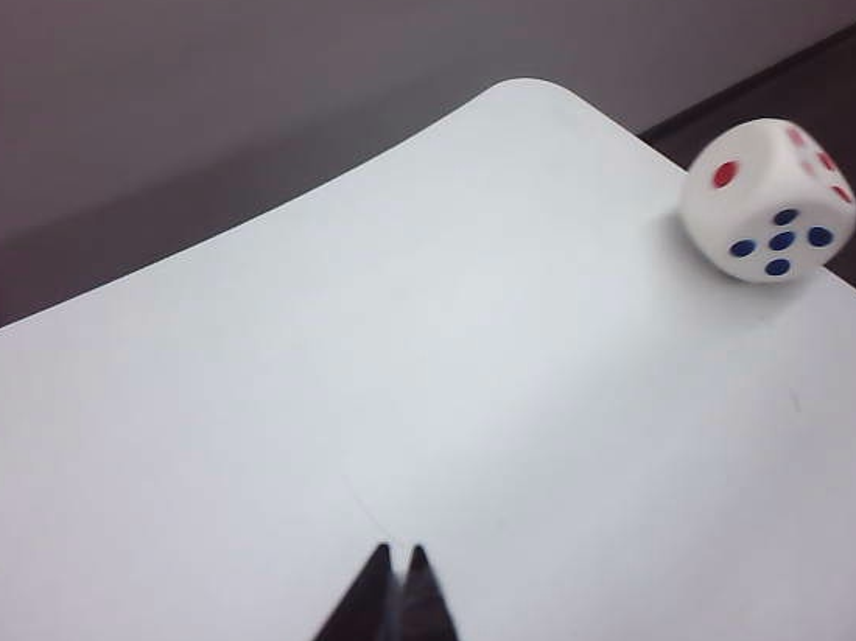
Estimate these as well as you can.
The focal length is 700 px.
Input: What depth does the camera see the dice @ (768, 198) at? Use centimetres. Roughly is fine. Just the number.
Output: 43
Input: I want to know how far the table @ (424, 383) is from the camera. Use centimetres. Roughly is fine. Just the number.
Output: 41
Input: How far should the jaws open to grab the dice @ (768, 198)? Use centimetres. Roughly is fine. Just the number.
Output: 10
